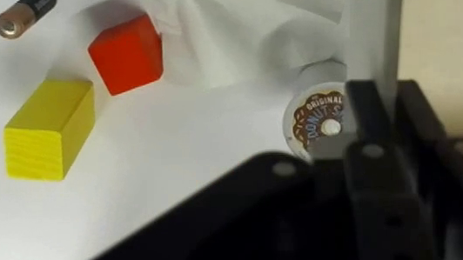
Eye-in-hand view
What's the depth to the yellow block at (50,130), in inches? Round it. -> 12 in.
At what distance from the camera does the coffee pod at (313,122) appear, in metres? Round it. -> 0.32 m.
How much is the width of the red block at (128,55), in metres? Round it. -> 0.04 m.
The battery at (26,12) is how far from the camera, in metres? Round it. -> 0.30 m.
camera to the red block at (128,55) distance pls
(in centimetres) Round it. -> 32 cm.
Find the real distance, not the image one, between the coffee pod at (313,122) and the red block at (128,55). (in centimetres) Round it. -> 10 cm.
